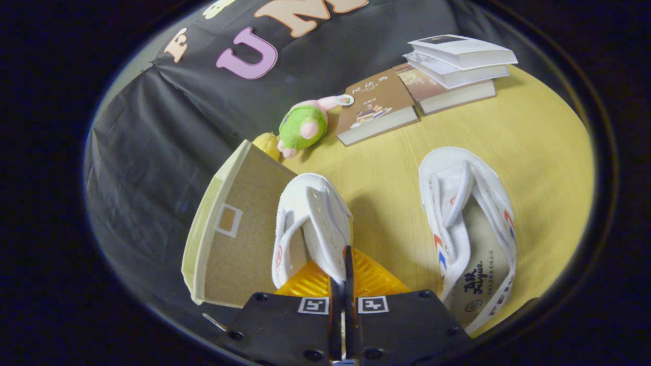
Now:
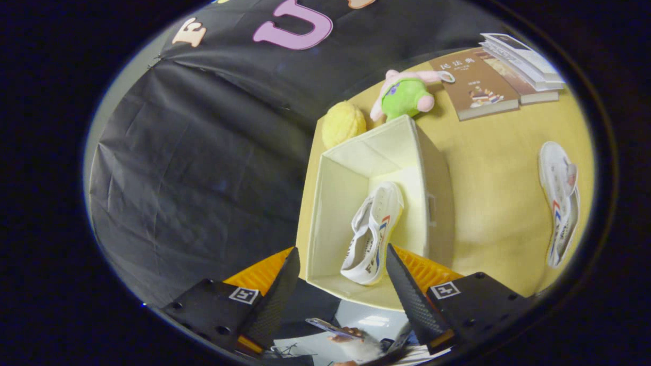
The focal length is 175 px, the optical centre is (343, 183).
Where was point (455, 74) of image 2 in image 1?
[357, 96]
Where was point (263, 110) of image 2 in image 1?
[213, 135]
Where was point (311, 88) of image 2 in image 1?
[255, 118]
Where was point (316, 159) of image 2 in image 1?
hidden
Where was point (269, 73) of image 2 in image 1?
[223, 100]
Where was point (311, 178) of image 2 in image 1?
hidden
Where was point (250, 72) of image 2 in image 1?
[209, 97]
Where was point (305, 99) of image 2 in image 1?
[250, 128]
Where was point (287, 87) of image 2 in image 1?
[236, 115]
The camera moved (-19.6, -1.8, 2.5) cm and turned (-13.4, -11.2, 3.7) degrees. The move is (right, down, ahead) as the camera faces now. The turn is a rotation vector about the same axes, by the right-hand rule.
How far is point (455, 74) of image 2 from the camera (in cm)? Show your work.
Same point in image 1: (357, 96)
Lens distortion: too large to triangulate
Depth ≈ 29.0 cm
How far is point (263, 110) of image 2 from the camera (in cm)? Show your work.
Same point in image 1: (213, 135)
Lens distortion: too large to triangulate
Depth ≈ 80.1 cm
